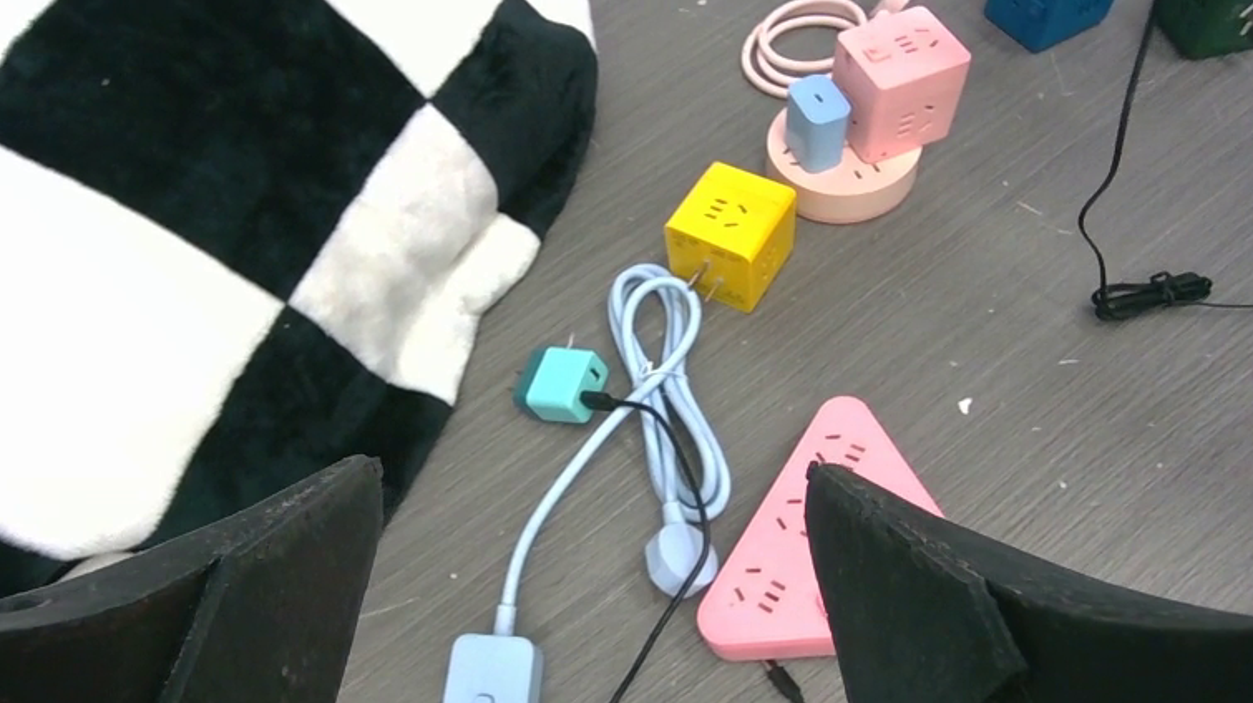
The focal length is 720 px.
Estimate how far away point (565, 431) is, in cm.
44.3
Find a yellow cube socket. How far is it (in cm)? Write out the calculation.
Location: (729, 234)
Edge pixels: (697, 286), (767, 179)
Apparent size = √((767 − 697)² + (286 − 179)²) = 128 px
Real size ≈ 7.6 cm
Depth = focal length × real size ÷ apparent size = 720 × 7.6 ÷ 128 = 42.8 cm
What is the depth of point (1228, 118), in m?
0.461
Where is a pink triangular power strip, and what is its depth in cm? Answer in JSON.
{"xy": [762, 620], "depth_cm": 33.8}
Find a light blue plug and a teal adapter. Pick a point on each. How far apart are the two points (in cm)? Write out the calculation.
Light blue plug: pixel (817, 118), depth ≈ 43.2 cm
Teal adapter: pixel (566, 372), depth ≈ 42.4 cm
Difference in the image plane ≈ 21.6 cm
Depth difference = 43.2 − 42.4 = 0.8 cm
Total distance = √(difference in the image plane² + depth difference²) = √(21.6² + 0.8²) = 21.6 cm
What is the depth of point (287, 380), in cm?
37.5
